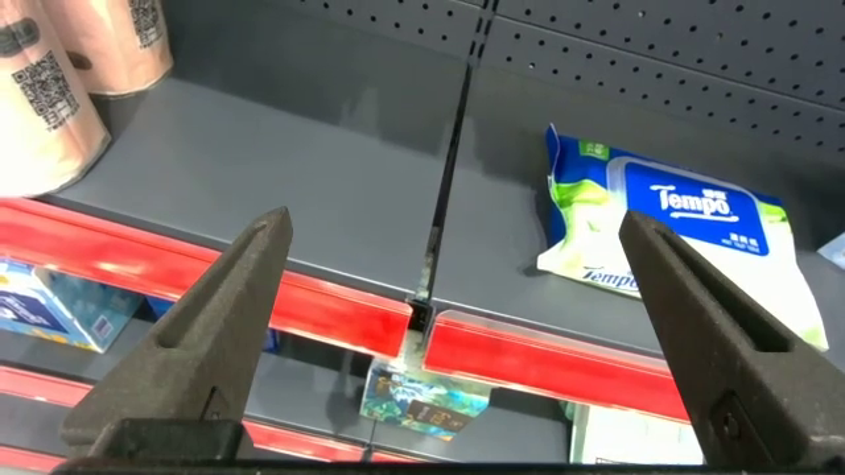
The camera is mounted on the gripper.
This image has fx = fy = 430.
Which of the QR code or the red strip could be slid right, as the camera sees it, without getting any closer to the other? the red strip
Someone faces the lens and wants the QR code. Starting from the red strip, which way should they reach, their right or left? right
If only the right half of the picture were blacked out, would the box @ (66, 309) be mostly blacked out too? no
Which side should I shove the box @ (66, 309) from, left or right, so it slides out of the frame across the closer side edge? right
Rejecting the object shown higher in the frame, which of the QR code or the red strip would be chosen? the red strip
